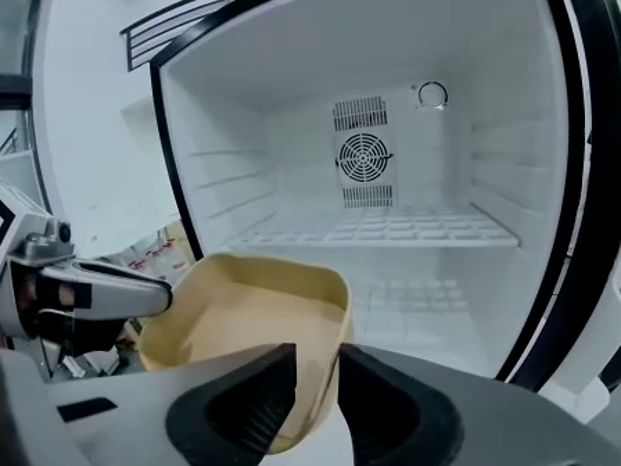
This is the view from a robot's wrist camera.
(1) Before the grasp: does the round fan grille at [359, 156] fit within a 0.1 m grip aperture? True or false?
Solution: true
